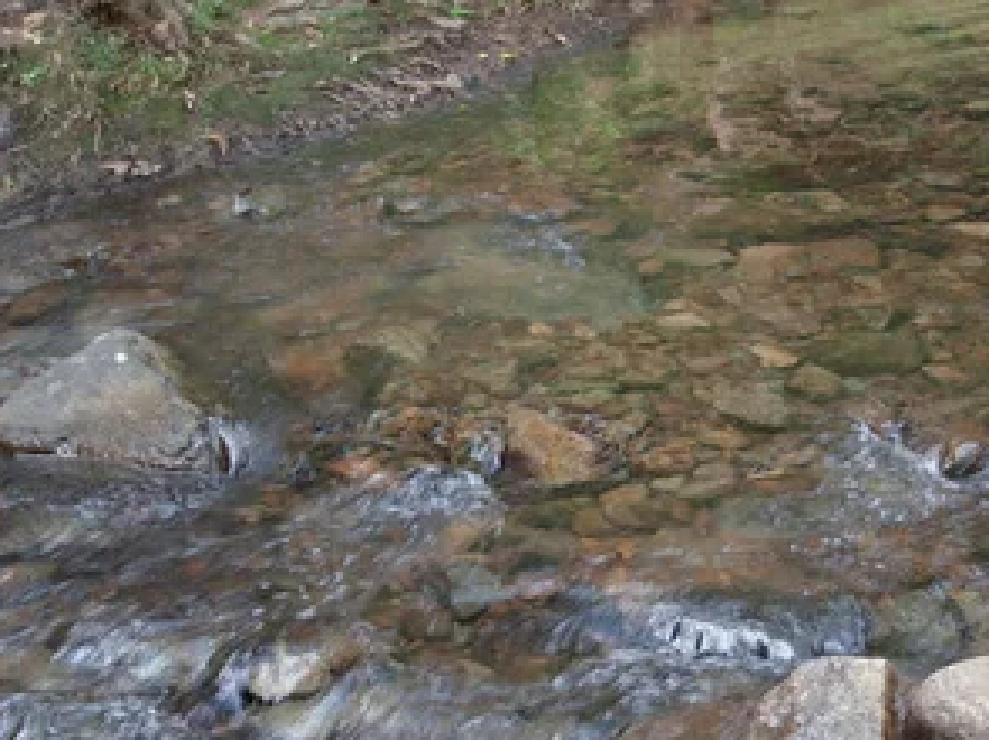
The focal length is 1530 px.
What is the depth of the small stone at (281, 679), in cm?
321.7
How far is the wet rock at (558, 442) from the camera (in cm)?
397.3
